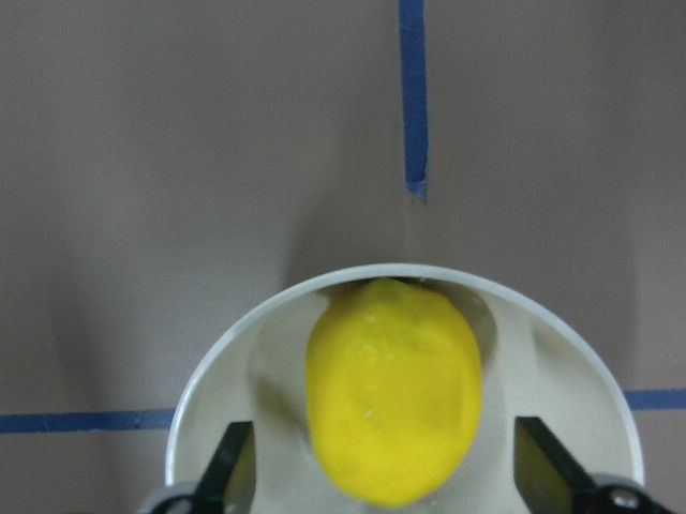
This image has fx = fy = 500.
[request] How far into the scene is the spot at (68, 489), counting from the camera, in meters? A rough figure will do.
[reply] That's 0.25 m.
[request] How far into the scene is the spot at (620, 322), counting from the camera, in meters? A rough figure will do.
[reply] Close to 0.21 m.
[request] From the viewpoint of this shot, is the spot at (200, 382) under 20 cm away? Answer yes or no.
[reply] Yes
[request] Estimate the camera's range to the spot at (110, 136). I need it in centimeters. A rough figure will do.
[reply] 22 cm from the camera.
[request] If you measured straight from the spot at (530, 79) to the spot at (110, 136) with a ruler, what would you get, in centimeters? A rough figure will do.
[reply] Estimated: 18 cm.
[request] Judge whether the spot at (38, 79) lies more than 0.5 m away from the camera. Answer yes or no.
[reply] No
